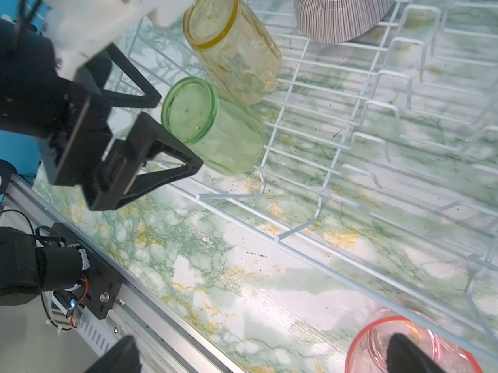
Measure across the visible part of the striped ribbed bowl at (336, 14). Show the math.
Actual size ≈ 9.7 cm
Opposite edges: (294, 8), (392, 3)
Size in pixels = √((392 - 294)² + (8 - 3)²) = 98 px
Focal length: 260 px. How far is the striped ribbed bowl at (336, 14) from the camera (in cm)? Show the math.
Depth = focal length · actual size / size in pixels = 260 · 9.7 / 98 = 25.7 cm
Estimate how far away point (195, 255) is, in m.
0.361
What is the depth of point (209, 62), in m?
0.270
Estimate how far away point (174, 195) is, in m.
0.390
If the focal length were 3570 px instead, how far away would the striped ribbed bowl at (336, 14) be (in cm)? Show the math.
Depth = focal length · actual size / size in pixels = 3570 · 9.7 / 98 = 353.4 cm
